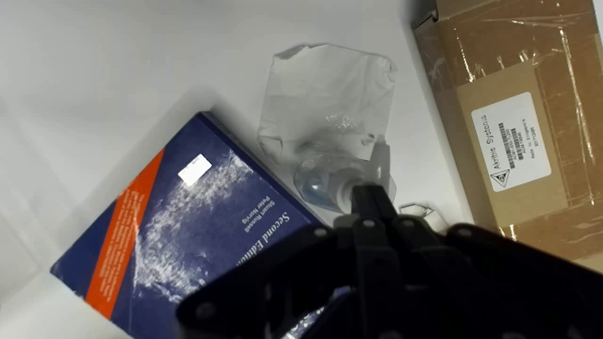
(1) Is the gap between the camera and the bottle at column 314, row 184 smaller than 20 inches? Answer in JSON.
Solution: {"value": true}
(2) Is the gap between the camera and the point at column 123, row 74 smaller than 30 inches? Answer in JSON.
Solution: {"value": true}
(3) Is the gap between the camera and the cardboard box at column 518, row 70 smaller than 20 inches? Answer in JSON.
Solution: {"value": true}
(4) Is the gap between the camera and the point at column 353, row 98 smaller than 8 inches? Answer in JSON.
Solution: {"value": false}
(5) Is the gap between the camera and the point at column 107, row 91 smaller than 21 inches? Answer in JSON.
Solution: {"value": true}
